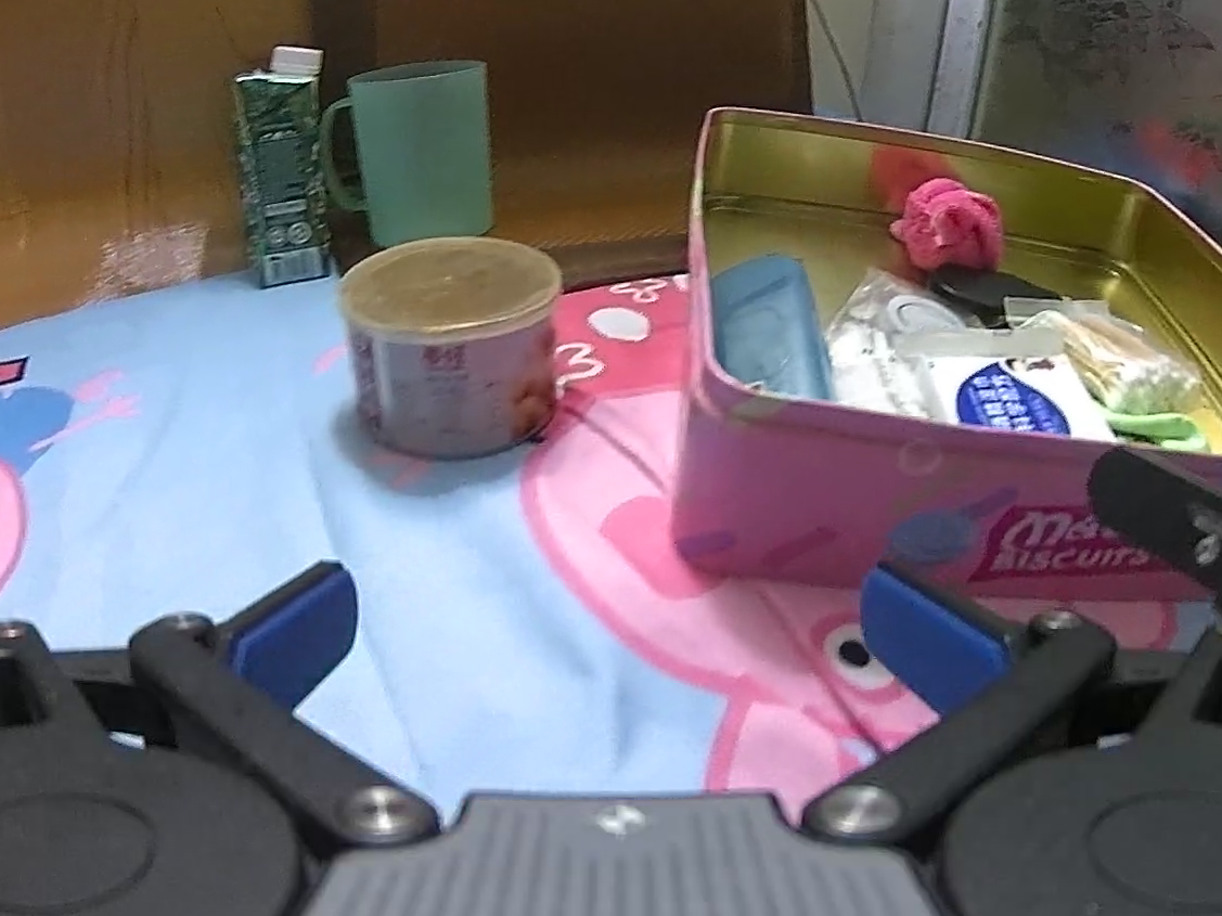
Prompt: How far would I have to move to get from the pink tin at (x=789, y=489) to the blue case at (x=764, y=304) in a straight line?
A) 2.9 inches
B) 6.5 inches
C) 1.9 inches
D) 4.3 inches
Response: D

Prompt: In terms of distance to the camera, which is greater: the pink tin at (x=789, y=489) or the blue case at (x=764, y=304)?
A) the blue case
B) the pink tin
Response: A

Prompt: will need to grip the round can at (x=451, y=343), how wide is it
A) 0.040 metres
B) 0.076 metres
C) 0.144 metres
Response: B

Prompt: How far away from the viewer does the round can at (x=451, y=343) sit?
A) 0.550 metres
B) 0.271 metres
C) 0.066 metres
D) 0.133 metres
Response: B

